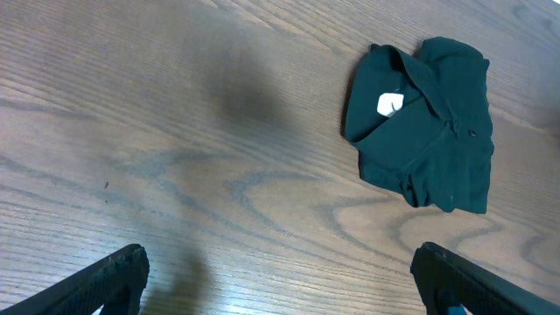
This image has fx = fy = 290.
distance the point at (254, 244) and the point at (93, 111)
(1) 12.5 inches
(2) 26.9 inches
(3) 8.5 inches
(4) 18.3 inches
(3) 8.5 inches

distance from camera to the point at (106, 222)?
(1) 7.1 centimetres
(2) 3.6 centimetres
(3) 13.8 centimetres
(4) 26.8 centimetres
(4) 26.8 centimetres

